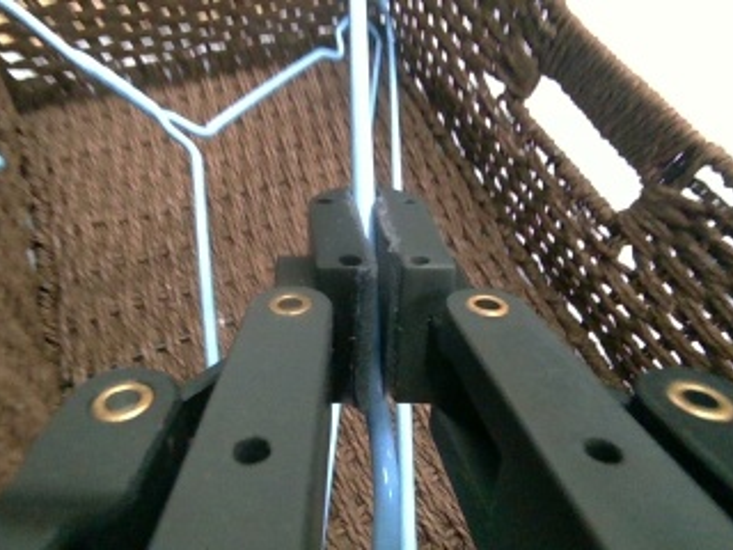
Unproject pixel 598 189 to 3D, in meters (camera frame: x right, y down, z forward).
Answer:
(0.110, -0.041, 0.245)

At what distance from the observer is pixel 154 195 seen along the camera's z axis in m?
0.261

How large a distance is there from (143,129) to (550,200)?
231mm

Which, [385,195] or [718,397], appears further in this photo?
[385,195]

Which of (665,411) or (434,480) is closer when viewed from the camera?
(665,411)

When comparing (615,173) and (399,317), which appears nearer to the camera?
(399,317)

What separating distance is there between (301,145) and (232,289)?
10.8cm

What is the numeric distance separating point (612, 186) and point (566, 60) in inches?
2.47

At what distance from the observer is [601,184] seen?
24.7 cm

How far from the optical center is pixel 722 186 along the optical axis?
19.9cm

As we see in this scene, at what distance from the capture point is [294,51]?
34.2 cm

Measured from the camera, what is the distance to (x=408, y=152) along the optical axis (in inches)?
12.54

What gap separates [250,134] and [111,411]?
26.2 centimetres

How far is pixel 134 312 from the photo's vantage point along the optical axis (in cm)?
22.7

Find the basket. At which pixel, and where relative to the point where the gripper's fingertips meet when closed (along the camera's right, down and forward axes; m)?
[289,159], offset (-0.042, -0.064, 0.187)

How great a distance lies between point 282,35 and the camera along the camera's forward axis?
337mm

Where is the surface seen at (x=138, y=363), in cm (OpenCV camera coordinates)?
(-10.3, 4.0, 21.6)

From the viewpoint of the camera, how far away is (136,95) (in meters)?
0.285
